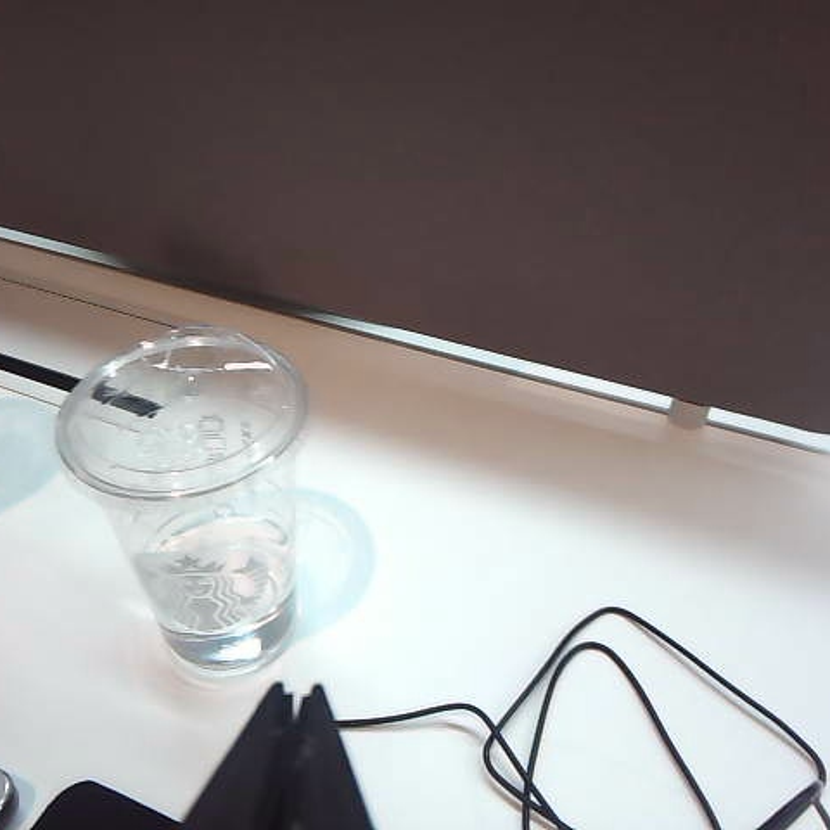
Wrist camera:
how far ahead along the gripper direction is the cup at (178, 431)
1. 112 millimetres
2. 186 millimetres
2
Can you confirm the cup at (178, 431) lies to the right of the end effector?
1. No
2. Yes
1
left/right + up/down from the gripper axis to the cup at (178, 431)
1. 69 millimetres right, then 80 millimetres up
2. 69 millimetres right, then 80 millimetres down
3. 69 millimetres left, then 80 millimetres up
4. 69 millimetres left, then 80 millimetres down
4
